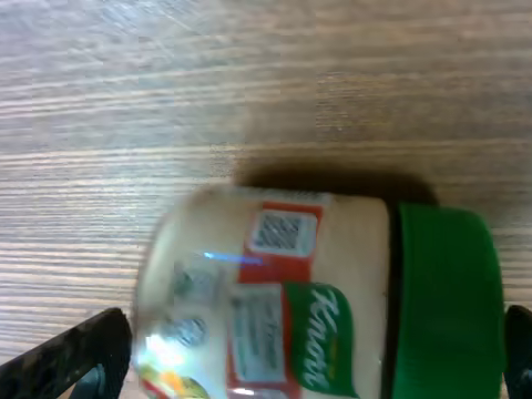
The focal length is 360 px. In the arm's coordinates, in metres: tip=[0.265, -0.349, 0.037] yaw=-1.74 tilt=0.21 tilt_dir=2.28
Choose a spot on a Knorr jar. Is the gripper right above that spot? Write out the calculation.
Knorr jar: pixel (316, 294)
Spot straight below the gripper: (332, 220)
Offset right in the image ≈ 0.002 m
Offset up in the image ≈ 0.021 m (measured parallel to the ground, though from here the point appears below the landing spot)
Image right, in the arm's axes = (cos(yaw), sin(yaw)) = (cos(-1.74), sin(-1.74)) = (-0.168, -0.986)
Image up, in the arm's axes = (-sin(yaw), cos(yaw)) = (0.986, -0.168)
Move = offset right * image right + offset up * image up = 0.002 * (-0.168, -0.986) + 0.021 * (0.986, -0.168) = (0.020, -0.006) m
Goal = tip + move = (0.265, -0.349) + (0.020, -0.006) = (0.285, -0.355) m
Length of the move = sqrt(0.020^2 + (-0.006)^2) = 0.021 m
Lined up (within 0.02 m)? 0.021 >= 0.02, so no
